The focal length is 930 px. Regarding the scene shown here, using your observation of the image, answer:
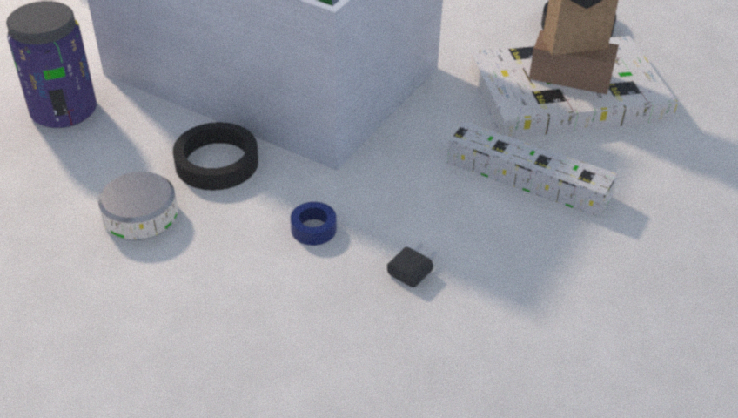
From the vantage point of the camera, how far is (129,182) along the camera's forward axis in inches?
41.52

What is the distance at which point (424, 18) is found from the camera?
1190mm

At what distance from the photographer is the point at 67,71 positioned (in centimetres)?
112.9

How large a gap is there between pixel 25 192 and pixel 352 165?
388 millimetres

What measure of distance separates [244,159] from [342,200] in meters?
0.13

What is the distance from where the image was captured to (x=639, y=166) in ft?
3.75

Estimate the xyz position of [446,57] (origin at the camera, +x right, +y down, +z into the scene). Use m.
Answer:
(0.110, -0.215, 1.314)

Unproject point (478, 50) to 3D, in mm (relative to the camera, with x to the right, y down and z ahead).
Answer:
(157, -228, 1329)

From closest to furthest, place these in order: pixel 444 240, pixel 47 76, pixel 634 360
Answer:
pixel 634 360 → pixel 444 240 → pixel 47 76

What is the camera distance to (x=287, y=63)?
3.491ft

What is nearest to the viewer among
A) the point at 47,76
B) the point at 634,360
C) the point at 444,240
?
the point at 634,360

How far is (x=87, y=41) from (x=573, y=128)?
695mm

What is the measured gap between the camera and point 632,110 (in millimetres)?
1187

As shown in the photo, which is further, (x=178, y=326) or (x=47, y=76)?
(x=47, y=76)

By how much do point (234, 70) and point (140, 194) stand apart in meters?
0.20

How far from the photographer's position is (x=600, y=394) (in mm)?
892

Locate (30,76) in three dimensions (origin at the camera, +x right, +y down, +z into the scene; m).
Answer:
(-0.409, -0.161, 1.122)

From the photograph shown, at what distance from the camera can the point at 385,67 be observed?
1.14 meters

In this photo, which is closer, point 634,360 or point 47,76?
point 634,360

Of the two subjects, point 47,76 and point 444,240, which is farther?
point 47,76

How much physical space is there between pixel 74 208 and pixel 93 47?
339 mm

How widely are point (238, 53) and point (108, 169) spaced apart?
212 millimetres

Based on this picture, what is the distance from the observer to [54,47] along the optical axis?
43.31 inches
